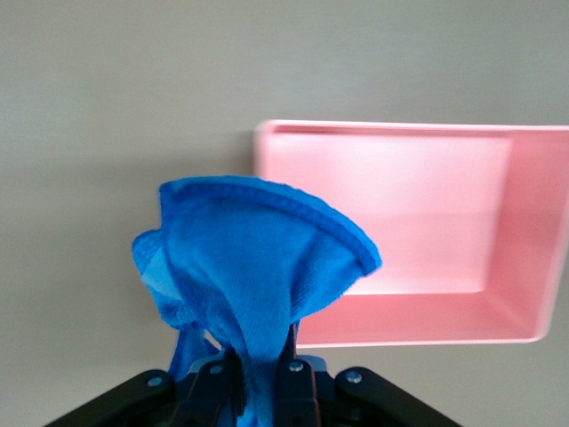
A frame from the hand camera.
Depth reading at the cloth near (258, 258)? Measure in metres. About 0.169 metres from the camera.
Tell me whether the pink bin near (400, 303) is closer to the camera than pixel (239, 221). no
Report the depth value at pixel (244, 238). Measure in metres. Maybe 0.171 metres.
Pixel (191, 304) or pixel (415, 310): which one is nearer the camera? Pixel (191, 304) is closer.
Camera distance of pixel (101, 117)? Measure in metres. 0.391 metres from the camera.
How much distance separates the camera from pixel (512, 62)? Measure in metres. Roughly 0.404 metres from the viewpoint.
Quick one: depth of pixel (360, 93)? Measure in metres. 0.402 metres from the camera.
